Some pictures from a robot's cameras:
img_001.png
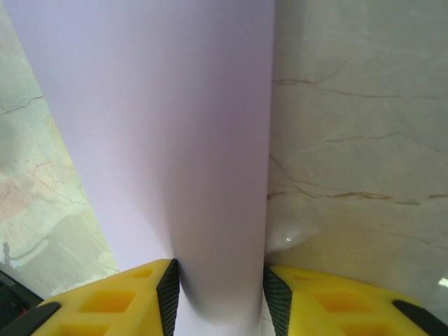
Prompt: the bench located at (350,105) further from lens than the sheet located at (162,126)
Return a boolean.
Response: False

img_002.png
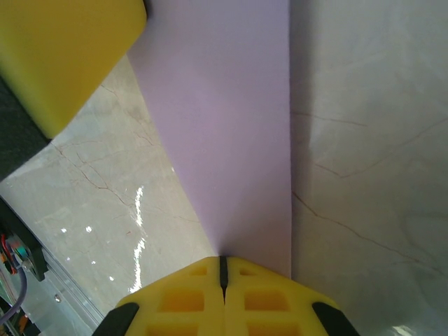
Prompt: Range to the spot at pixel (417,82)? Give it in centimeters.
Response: The camera is 4.4 centimeters from the spot at pixel (417,82).

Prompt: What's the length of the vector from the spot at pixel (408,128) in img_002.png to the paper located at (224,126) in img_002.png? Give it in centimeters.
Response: About 4.1 centimeters.

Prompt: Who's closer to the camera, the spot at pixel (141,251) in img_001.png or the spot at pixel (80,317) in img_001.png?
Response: the spot at pixel (80,317) in img_001.png

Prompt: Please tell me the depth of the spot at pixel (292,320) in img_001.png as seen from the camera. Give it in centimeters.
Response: 6.7 centimeters, roughly.

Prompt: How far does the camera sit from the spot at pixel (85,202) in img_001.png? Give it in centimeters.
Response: Somewhere near 12.8 centimeters.

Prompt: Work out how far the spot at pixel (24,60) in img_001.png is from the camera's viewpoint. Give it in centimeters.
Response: Its depth is about 9.3 centimeters.

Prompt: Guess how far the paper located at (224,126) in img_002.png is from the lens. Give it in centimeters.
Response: It's 7.3 centimeters away.

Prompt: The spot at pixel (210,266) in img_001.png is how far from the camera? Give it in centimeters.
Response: Around 9.2 centimeters.

